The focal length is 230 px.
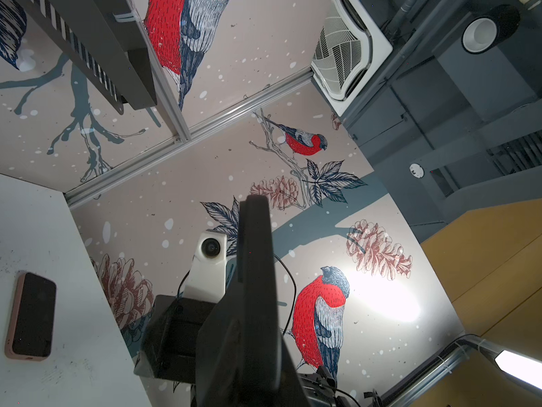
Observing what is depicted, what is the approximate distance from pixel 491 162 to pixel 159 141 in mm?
2302

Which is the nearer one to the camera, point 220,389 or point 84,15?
point 220,389

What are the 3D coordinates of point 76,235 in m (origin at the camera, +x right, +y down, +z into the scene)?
(-0.566, 0.086, 0.619)

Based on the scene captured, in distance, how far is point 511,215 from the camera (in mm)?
1439

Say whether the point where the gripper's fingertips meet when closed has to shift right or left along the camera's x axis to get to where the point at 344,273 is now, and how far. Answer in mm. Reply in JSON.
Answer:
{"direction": "right", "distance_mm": 245}

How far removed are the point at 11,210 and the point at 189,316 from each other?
0.540 m

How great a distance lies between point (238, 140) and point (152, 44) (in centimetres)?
39.7

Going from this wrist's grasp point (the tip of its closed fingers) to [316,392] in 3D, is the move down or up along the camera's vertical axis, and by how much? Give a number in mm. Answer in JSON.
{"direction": "down", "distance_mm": 235}

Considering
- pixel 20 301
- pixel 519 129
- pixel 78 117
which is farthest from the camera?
pixel 519 129

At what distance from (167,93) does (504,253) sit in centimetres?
151.3

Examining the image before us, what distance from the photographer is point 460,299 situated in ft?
3.327

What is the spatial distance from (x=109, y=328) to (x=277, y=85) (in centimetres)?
89.5

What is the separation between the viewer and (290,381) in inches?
2.53

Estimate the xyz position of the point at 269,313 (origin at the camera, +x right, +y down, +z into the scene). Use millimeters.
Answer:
(-1, 27, 62)

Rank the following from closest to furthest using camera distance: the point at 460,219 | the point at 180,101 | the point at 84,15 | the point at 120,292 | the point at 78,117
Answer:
1. the point at 84,15
2. the point at 78,117
3. the point at 180,101
4. the point at 120,292
5. the point at 460,219

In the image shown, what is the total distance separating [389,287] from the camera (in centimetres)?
79.4

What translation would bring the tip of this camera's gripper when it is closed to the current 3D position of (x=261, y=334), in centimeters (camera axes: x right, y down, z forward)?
(0.6, -1.8, -3.5)

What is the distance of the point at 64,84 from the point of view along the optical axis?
416mm

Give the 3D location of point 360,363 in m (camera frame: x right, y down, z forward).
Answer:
(0.279, 0.469, 0.759)

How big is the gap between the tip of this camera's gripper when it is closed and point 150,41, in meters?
0.506

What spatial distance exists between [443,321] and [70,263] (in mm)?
1140

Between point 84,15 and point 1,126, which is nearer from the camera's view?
point 84,15

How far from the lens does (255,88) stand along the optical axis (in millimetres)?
799

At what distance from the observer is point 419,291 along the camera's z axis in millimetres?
810

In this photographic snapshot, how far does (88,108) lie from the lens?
0.490m

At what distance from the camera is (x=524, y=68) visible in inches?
59.25

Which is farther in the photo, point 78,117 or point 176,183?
point 176,183
